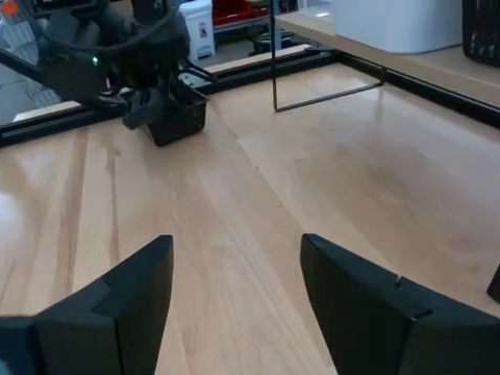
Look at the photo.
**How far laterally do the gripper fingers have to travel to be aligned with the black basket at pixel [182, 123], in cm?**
4.3cm to the left

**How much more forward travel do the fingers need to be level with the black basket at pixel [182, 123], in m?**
0.434m

